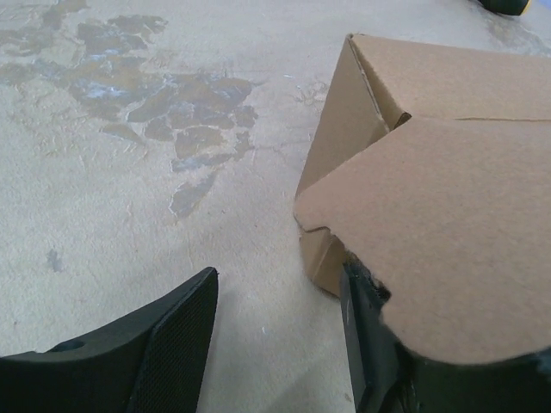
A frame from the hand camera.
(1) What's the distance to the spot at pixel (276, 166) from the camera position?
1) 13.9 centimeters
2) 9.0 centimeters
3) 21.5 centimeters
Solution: 3) 21.5 centimeters
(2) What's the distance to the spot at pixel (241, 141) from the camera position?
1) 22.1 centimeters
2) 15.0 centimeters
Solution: 1) 22.1 centimeters
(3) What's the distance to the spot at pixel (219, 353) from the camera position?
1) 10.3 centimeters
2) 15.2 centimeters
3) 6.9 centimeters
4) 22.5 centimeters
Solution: 2) 15.2 centimeters
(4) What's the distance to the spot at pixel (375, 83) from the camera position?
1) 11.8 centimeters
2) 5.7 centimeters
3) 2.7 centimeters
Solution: 1) 11.8 centimeters
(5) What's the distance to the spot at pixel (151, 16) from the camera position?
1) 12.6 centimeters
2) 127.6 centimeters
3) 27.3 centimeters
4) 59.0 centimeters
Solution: 3) 27.3 centimeters
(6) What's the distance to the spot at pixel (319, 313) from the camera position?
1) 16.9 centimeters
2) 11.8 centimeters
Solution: 1) 16.9 centimeters
